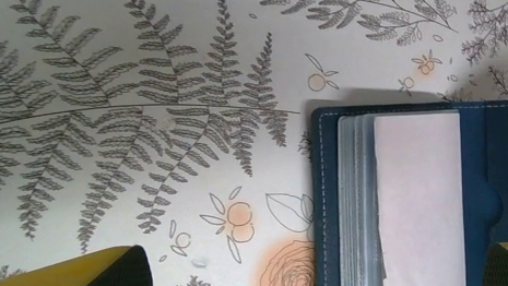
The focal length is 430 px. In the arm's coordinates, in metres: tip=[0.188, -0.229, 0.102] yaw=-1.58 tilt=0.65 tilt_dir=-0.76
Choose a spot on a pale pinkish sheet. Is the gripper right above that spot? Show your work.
Pale pinkish sheet: pixel (420, 218)
Where the gripper would land: (214, 196)
Error right in the picture: about 0.087 m
Error up in the picture: about -0.015 m
Picture right, in the arm's axes = (cos(yaw), sin(yaw)) = (cos(-1.58), sin(-1.58)) = (-0.009, -1.000)
Picture up, in the arm's axes = (-sin(yaw), cos(yaw)) = (1.000, -0.009)
Move = error right * picture right + error up * picture up = 0.087 * (-0.009, -1.000) + (-0.015) * (1.000, -0.009) = (-0.016, -0.087) m
New position = tip + move = (0.188, -0.229) + (-0.016, -0.087) = (0.172, -0.316) m
Length of the move = sqrt((-0.016)^2 + (-0.087)^2) = 0.088 m
Lined up (within 0.02 m)? 0.088 >= 0.02, so no
